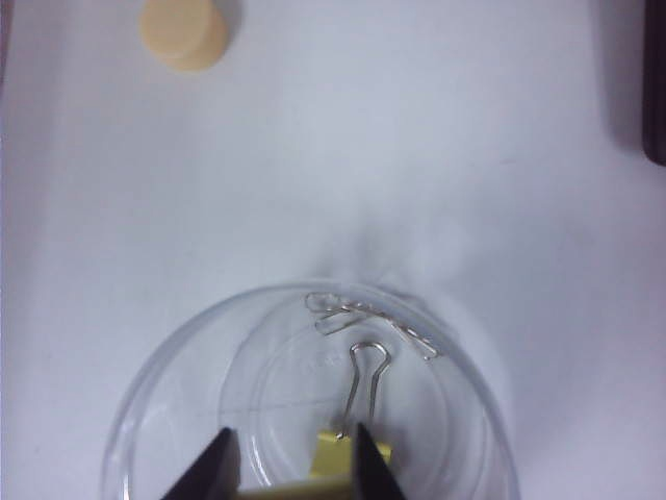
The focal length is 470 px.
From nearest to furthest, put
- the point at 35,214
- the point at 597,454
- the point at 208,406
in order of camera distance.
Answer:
the point at 597,454, the point at 208,406, the point at 35,214

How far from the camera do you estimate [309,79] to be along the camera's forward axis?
18.3 centimetres

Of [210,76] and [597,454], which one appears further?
[210,76]

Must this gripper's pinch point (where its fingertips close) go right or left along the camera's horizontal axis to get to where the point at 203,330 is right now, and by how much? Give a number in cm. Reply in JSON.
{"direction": "left", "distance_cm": 4.4}

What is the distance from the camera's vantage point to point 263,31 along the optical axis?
188mm

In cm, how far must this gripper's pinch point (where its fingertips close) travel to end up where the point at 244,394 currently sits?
8.8

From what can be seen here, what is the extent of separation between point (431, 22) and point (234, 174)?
9.3 centimetres

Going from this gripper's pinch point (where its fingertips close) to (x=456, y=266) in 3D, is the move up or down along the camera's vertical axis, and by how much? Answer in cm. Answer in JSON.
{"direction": "up", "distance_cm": 3.3}

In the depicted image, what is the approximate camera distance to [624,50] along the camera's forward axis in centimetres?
16.3

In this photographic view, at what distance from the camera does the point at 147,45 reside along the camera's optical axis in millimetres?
190

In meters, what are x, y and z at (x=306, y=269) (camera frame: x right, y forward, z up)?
(-0.013, 0.177, -0.007)

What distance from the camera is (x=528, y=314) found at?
0.161 metres

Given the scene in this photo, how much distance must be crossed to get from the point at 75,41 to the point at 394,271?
6.62 inches

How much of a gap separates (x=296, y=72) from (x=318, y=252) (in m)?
0.071

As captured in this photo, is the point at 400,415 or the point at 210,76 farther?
the point at 210,76

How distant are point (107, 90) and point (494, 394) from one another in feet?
0.632

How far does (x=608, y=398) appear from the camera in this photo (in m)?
0.154

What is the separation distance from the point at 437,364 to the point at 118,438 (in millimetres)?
126

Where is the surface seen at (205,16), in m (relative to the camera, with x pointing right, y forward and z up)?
(-0.054, 0.188, 0.093)

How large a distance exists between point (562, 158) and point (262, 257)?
11.3 cm

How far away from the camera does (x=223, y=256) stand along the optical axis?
18.3cm

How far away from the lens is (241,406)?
6.94 inches

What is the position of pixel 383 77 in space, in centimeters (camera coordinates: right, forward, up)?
(1.6, 17.7, 6.5)

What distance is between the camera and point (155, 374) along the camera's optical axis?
0.183m

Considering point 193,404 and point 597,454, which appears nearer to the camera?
point 597,454

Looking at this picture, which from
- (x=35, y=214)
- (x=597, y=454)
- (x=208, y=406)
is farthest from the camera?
(x=35, y=214)

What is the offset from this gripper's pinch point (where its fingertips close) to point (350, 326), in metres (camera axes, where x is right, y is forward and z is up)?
(0.012, 0.077, 0.010)
